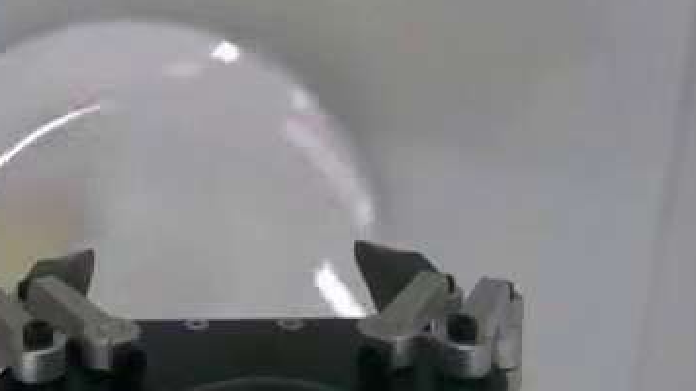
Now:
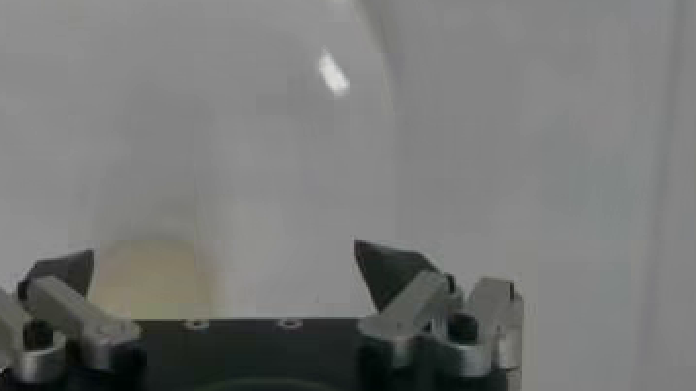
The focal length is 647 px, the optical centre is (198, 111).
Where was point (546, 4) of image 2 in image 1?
[536, 171]
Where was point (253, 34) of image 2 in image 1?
[258, 181]
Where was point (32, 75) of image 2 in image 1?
[61, 202]
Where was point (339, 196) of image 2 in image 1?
hidden
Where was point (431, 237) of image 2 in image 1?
hidden
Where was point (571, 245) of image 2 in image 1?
out of view
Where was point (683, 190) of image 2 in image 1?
[662, 357]
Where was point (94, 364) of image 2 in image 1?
on the gripper
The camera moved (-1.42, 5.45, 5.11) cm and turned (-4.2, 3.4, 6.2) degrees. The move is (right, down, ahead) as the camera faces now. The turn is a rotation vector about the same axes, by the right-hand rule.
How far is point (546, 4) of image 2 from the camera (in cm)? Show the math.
In image 1: (536, 171)
Lens distortion: small
With the camera's turn undone = (536, 171) rotated by (4.2, -3.4, -6.2) degrees = (490, 89)
Disparity in y = 89 - 4 = 85 px
Pixels from centre = 89 - 111 = -22 px
Depth = (focal length * move down - pixels from centre * move ahead) / disparity = (647 * 5.45 - (-22) * 5.11) / 85 = (3526.15 - (-112.42)) / 85 = 3638.57 / 85 = 42.8 cm
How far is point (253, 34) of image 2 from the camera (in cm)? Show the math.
In image 1: (258, 181)
Lens distortion: small
With the camera's turn undone = (258, 181) rotated by (4.2, -3.4, -6.2) degrees = (224, 128)
Disparity in y = 128 - 34 = 94 px
Pixels from centre = 128 - 111 = 17 px
Depth = (focal length * move down - pixels from centre * move ahead) / disparity = (647 * 5.45 - 17 * 5.11) / 94 = (3526.15 - 86.87) / 94 = 3439.28 / 94 = 36.6 cm
